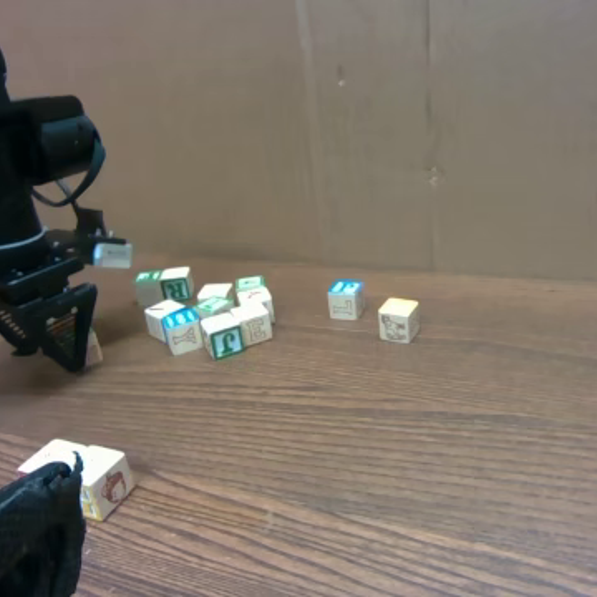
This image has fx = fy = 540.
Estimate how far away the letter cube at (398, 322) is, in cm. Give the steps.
Real size ≈ 4.0 cm
Endpoints: (398, 299), (398, 342)
Apparent size = 342 − 299 = 43 px
Distance from the camera = focal length × real size ÷ apparent size = 540 × 4.0 ÷ 43 = 50.2 cm
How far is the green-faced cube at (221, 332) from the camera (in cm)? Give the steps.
Real size ≈ 3.9 cm
Endpoints: (217, 315), (227, 355)
Apparent size = √((227 − 217)² + (355 − 315)²) = 41 px
Distance from the camera = focal length × real size ÷ apparent size = 540 × 3.9 ÷ 41 = 51.4 cm
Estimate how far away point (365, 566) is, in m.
0.293
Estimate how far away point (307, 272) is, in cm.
68.0
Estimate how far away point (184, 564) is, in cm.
30.2
